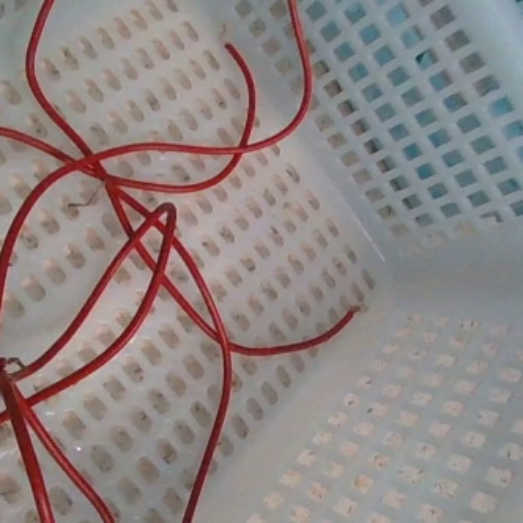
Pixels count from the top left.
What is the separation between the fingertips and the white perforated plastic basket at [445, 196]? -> 20.0 cm
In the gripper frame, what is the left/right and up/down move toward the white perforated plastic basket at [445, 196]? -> 8.8 cm to the right; 4.3 cm down
